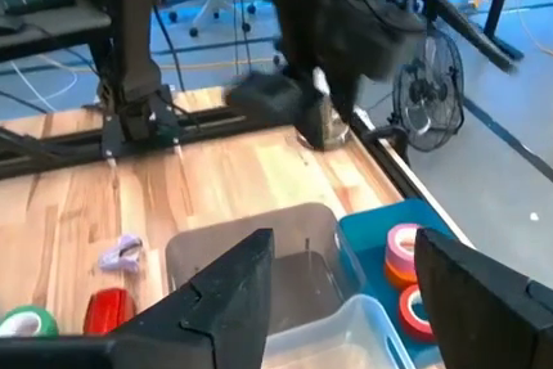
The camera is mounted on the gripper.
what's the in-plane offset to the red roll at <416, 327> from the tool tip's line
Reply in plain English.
Translate 103 millimetres right and 263 millimetres down.
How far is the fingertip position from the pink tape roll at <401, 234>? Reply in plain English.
I estimate 429 millimetres.
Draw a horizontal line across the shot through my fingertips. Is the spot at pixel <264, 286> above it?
No.
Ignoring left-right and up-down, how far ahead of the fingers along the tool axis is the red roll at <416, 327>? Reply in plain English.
I'd say 269 millimetres.
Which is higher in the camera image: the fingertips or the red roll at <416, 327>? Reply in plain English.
The fingertips are higher in the camera image.
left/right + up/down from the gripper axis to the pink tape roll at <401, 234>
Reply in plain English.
The gripper should go 102 millimetres right and 201 millimetres down.
